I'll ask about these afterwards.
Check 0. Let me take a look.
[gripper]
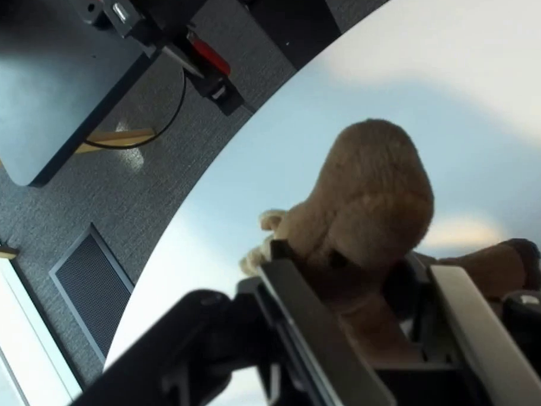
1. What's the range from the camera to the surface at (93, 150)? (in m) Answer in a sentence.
Its depth is about 1.34 m.
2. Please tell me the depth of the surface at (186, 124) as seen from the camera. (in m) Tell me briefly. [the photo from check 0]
Somewhere near 1.22 m.
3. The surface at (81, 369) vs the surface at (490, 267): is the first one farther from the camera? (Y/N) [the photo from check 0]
Y
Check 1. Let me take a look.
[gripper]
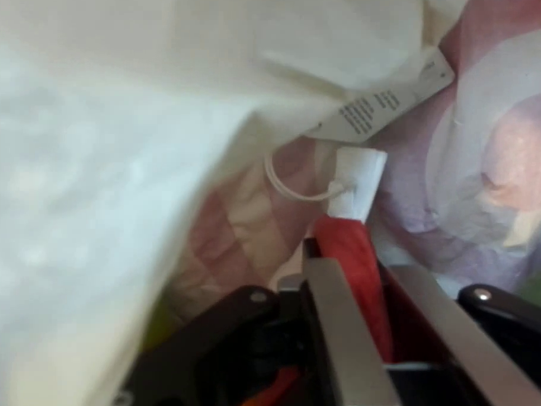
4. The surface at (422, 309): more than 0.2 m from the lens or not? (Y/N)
N
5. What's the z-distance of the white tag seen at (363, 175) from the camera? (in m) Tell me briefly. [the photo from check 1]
About 0.17 m from the camera.
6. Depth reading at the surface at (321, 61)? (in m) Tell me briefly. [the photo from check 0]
Approximately 0.33 m.
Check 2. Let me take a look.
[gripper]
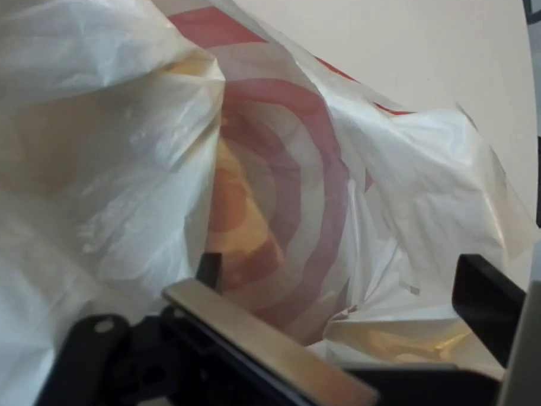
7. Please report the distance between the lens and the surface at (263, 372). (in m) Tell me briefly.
Roughly 0.08 m.
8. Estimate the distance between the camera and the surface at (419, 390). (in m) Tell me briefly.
Somewhere near 0.09 m.
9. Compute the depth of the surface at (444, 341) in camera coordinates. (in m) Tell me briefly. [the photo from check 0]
Roughly 0.12 m.
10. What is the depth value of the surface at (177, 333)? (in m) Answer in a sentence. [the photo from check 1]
The depth is 0.10 m.
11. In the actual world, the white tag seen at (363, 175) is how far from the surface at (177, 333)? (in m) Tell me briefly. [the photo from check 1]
Somewhere around 0.10 m.
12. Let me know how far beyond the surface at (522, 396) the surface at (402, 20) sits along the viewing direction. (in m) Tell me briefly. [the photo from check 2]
Just about 0.26 m.
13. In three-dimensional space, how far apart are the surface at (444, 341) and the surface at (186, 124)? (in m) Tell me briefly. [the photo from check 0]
About 1.16 m, straight-line.
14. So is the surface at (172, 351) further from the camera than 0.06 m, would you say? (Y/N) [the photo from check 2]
Y
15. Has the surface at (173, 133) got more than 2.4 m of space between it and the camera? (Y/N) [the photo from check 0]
N
